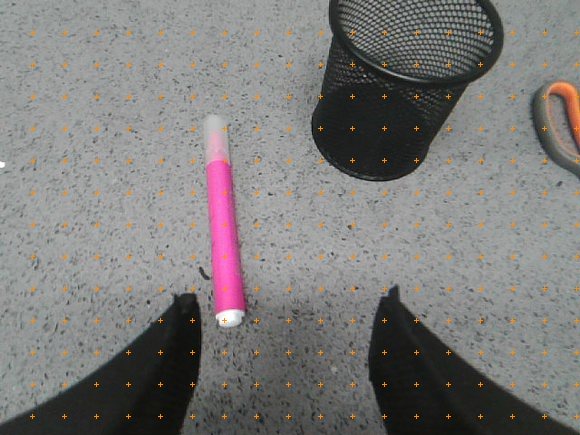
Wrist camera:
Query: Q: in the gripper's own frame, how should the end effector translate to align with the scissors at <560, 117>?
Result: Right: 19.7 centimeters and up: 1.4 centimeters
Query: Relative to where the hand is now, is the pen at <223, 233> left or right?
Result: Left
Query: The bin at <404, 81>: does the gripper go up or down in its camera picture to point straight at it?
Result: Up
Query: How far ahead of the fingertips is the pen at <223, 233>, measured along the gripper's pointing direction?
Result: About 12.9 centimeters
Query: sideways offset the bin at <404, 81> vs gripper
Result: Right: 5.4 centimeters
